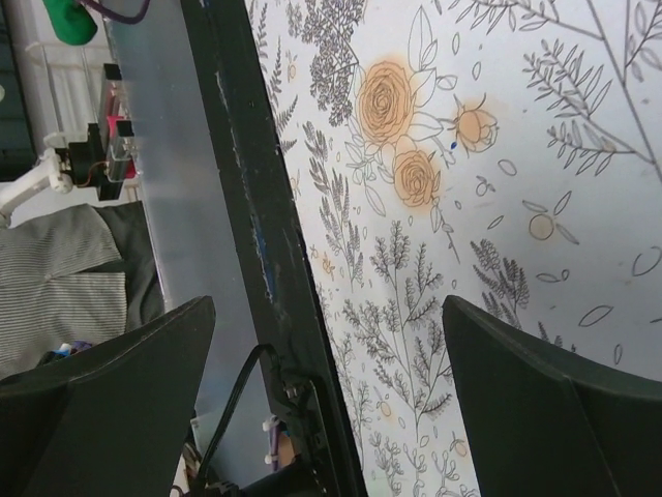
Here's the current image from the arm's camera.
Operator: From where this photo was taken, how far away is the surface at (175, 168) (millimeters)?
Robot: 536
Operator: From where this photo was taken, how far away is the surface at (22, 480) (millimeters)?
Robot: 62
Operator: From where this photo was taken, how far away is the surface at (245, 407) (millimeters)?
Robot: 469
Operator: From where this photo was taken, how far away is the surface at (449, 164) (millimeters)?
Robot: 175
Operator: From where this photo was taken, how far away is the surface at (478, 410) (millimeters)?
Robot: 114
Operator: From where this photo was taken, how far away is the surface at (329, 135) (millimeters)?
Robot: 242
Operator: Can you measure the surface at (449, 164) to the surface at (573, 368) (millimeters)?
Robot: 112
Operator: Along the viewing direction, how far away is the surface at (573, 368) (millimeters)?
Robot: 82
